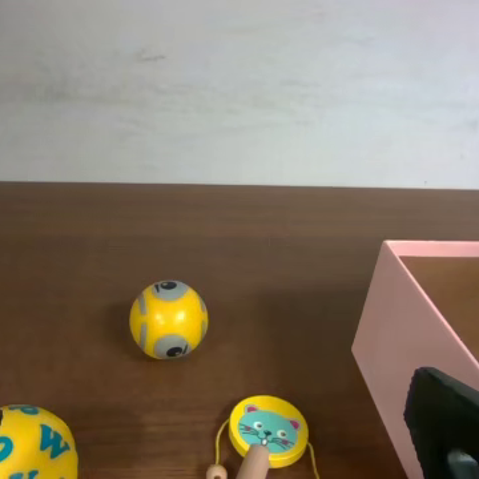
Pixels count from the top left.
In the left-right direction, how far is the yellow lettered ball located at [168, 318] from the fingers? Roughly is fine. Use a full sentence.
To line the gripper up with the yellow lettered ball located at [168, 318], it needs to move 0.03 m left.
